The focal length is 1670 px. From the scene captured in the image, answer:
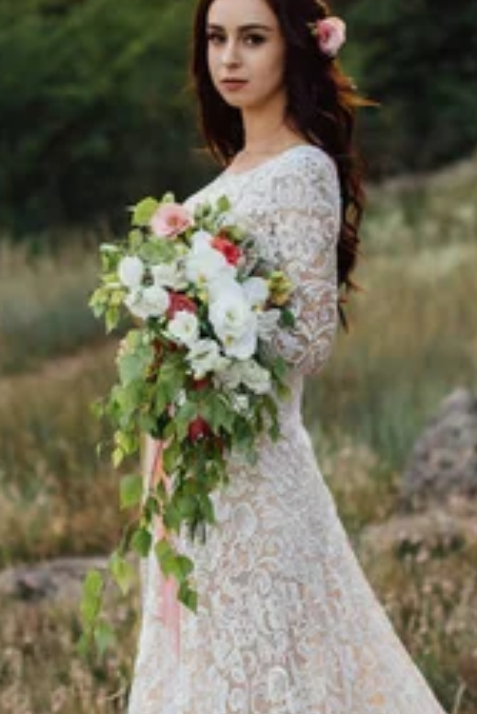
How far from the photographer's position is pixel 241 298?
3615 mm

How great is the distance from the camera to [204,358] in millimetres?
3599

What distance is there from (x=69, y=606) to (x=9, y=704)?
3.79 feet

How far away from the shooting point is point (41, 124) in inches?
854

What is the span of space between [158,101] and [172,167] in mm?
937

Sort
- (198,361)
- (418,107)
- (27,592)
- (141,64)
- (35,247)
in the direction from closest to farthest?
1. (198,361)
2. (27,592)
3. (35,247)
4. (141,64)
5. (418,107)

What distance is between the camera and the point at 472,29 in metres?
34.4

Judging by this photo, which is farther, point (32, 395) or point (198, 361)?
point (32, 395)

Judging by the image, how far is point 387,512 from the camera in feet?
25.9

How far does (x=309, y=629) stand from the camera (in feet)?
12.8

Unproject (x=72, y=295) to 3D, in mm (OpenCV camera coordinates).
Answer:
(-1390, -515, 14125)

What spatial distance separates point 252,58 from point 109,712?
253cm

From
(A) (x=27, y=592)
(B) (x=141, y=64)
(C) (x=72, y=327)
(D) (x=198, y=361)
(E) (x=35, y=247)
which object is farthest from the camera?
(B) (x=141, y=64)

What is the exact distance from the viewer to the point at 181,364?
3.70 m

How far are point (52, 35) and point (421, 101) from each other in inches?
549

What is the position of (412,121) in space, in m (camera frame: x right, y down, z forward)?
(3.48, -4.70, 33.22)

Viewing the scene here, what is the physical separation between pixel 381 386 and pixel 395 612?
384 centimetres

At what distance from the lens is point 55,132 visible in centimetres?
2196

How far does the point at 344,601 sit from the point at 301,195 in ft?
3.17

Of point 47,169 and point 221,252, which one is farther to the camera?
point 47,169

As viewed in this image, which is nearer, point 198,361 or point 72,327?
point 198,361

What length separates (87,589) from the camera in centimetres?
386

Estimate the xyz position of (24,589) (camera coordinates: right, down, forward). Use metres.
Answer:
(-0.92, 1.00, 7.21)
